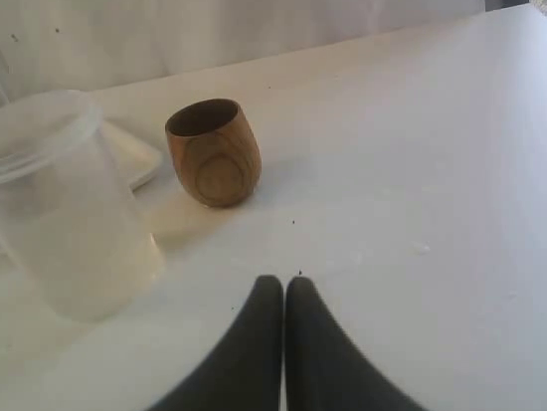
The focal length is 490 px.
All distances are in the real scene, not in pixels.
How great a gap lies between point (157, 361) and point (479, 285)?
22.3 centimetres

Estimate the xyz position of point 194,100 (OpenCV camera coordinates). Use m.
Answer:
(-0.115, -0.154, 0.713)

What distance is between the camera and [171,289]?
1.301ft

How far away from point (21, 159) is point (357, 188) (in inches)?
10.70

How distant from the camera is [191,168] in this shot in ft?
1.419

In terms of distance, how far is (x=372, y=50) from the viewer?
707 mm

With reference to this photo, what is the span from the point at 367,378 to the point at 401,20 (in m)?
0.753

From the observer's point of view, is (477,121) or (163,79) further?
(163,79)

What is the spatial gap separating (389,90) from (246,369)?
559mm

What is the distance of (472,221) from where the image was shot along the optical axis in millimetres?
378

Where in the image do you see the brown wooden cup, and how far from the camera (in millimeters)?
[212, 152], 423 millimeters

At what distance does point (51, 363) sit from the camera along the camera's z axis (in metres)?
0.363

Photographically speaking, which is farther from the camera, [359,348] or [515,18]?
[515,18]

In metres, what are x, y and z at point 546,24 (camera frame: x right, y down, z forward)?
(0.356, -0.236, 0.637)

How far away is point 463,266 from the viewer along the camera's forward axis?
34.4 cm

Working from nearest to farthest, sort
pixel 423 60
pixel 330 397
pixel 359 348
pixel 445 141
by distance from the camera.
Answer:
pixel 330 397 → pixel 359 348 → pixel 445 141 → pixel 423 60

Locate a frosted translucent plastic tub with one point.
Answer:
[55,203]

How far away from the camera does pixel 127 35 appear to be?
29.89 inches

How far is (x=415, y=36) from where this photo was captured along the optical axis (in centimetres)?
71.1
